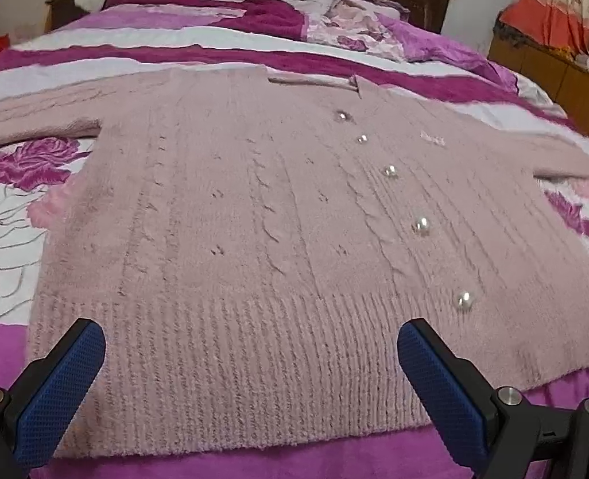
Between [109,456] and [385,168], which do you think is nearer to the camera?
[109,456]

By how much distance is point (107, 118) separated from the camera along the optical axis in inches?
10.18

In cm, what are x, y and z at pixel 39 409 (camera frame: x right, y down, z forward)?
(-5.6, 4.0, 5.8)

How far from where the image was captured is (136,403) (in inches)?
4.81

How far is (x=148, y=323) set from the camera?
0.466 ft

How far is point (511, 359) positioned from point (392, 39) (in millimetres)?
982

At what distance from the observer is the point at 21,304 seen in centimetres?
13.1

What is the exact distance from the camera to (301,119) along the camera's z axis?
34.5 cm

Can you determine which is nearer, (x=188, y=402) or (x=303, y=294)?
(x=188, y=402)

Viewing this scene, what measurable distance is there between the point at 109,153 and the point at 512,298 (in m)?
0.30

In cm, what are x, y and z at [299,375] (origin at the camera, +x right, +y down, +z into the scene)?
(0.3, 5.9, 14.6)

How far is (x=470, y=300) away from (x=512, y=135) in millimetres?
451

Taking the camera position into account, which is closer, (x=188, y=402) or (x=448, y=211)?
(x=188, y=402)

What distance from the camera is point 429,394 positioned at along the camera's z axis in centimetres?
8.8

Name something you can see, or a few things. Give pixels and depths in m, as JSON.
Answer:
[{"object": "pearl buttons", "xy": [422, 226], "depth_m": 0.232}, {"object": "pink cardigan", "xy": [251, 202], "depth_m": 0.218}]

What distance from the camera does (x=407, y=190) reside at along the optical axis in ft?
0.88

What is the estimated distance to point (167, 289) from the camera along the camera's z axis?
0.16 meters

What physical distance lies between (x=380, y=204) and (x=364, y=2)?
1886 millimetres
